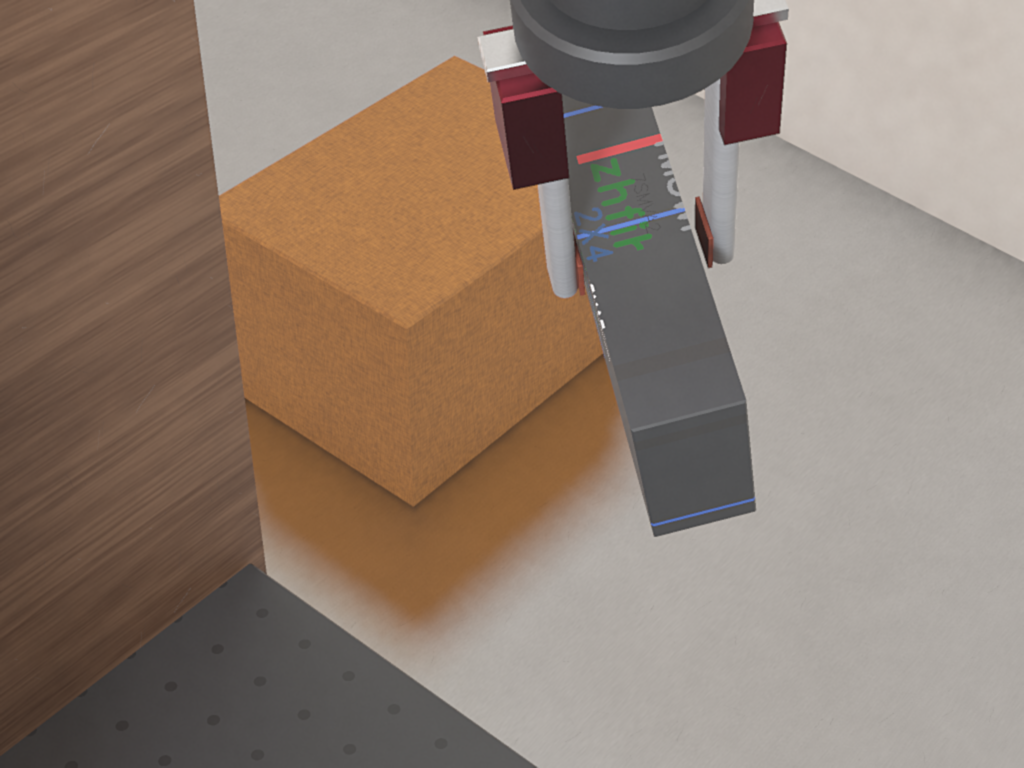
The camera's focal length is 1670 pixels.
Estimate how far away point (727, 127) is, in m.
0.56
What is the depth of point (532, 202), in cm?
230.3
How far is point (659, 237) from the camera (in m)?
0.61
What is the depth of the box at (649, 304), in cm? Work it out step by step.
True size: about 4.2 cm
Edge pixels: (595, 320), (710, 288)
Size in the image = sqrt((710 - 595)^2 + (320 - 288)^2) = 119 px
Depth = focal length * true size / size in the image = 1670 * 4.2 / 119 = 58.9 cm
